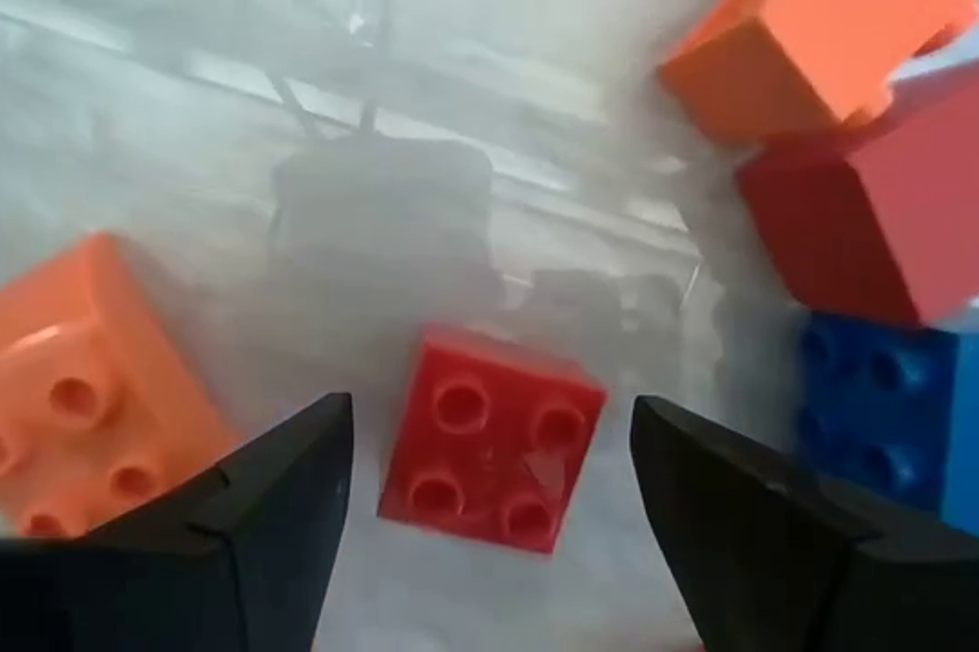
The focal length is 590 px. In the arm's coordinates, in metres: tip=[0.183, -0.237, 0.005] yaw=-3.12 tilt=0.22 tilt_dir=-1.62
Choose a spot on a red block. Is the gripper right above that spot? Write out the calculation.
Red block: at (503, 408)
Spot straight below the gripper: (492, 423)
Error right in the image ≈ 0.000 m
Error up in the image ≈ 0.007 m
Image right, in the arm's axes = (cos(yaw), sin(yaw)) = (cos(-3.12), sin(-3.12)) = (-1.000, -0.022)
Image up, in the arm's axes = (-sin(yaw), cos(yaw)) = (0.022, -1.000)
Move = error right × image right + error up × image up = 0.000 × (-1.000, -0.022) + 0.007 × (0.022, -1.000) = (0.000, -0.007) m
Target = tip + move = (0.183, -0.237) + (0.000, -0.007) = (0.183, -0.244) m
Length of the move = √(0.000² + (-0.007)²) = 0.007 m
Lined up (within 0.02 m)? 0.007 < 0.02, so yes
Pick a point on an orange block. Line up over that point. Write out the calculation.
Orange block: at (77, 417)
Spot straight below the gripper: (492, 423)
Error right in the image ≈ -0.068 m
Error up in the image ≈ 0.006 m
Image right, in the arm's axes = (cos(yaw), sin(yaw)) = (cos(-3.12), sin(-3.12)) = (-1.000, -0.022)
Image up, in the arm's axes = (-sin(yaw), cos(yaw)) = (0.022, -1.000)
Move = error right × image right + error up × image up = -0.068 × (-1.000, -0.022) + 0.006 × (0.022, -1.000) = (0.068, -0.005) m
Target = tip + move = (0.183, -0.237) + (0.068, -0.005) = (0.251, -0.242) m
Length of the move = √(0.068² + (-0.005)²) = 0.068 m
Lined up already (within 0.02 m)? 0.068 ≥ 0.02, so no
